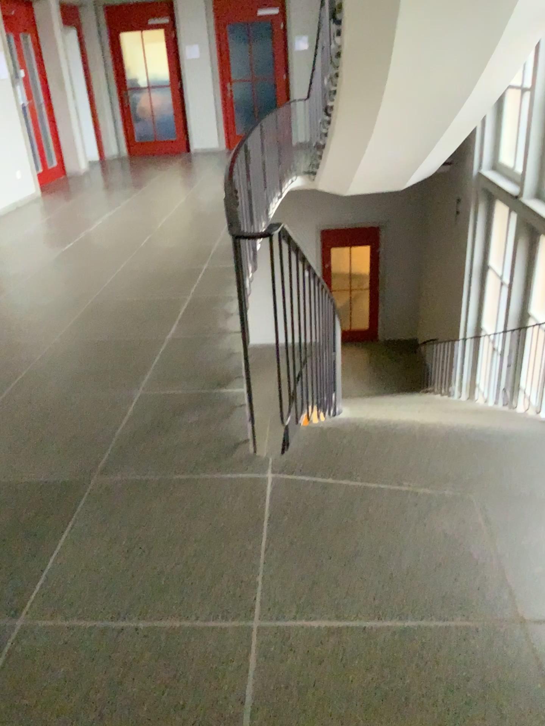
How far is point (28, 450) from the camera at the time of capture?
102 inches

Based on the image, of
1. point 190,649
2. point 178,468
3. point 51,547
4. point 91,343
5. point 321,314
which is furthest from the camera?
point 91,343

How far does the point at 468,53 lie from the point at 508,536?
3.92m

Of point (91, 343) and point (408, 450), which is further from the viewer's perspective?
point (91, 343)

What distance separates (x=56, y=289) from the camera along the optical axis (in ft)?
14.6

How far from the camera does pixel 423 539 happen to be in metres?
1.96

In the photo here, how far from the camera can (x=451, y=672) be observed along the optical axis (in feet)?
5.01

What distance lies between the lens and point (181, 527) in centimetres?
208

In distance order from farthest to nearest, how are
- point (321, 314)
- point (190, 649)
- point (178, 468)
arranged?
point (321, 314) → point (178, 468) → point (190, 649)

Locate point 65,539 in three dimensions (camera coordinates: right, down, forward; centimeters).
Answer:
(-70, 63, 206)

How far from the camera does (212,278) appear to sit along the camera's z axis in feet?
14.8

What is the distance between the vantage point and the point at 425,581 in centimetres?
179

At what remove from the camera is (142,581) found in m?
1.87

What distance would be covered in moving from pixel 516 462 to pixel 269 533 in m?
1.01

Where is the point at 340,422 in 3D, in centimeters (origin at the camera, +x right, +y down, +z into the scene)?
(32, 31, 277)

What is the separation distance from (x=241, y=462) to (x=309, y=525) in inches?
18.0

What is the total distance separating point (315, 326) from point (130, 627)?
6.07ft

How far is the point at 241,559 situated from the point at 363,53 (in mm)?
4319

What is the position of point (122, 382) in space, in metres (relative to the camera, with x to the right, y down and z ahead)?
(-0.76, 0.14, 3.10)

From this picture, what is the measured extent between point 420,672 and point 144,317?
2.85 m

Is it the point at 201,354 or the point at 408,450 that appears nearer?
the point at 408,450

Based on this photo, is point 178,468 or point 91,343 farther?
point 91,343

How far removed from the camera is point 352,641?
1630mm
